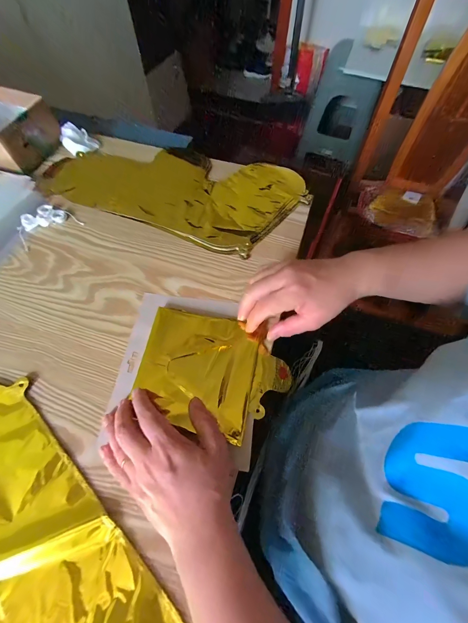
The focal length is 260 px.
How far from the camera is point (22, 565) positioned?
22.9cm

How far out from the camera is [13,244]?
0.40 m

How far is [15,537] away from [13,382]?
152mm

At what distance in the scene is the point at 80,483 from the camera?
258mm

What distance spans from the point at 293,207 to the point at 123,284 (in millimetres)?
299

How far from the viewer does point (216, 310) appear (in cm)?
34.0

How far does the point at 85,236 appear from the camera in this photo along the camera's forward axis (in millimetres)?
406

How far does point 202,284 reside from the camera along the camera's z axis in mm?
365

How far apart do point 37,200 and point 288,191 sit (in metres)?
0.43

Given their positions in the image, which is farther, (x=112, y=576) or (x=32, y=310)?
(x=32, y=310)

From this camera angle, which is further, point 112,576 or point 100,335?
point 100,335

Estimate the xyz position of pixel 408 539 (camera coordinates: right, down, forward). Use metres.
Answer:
(0.104, 0.137, 0.153)

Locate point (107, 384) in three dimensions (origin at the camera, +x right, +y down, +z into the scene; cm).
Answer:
(-15.0, 8.7, 30.5)

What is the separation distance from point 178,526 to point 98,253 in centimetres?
35.9

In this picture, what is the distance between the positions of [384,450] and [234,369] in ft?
0.53

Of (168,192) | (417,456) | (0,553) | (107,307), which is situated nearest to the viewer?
(417,456)

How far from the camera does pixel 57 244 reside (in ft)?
1.31

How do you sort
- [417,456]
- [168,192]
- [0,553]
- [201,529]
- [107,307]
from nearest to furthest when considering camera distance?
1. [417,456]
2. [201,529]
3. [0,553]
4. [107,307]
5. [168,192]

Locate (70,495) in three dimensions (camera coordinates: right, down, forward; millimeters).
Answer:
(-161, 181, 252)

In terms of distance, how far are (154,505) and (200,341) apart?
163 millimetres

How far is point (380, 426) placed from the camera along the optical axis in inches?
8.49

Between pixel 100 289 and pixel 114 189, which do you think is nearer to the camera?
pixel 100 289

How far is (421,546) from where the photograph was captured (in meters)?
0.15
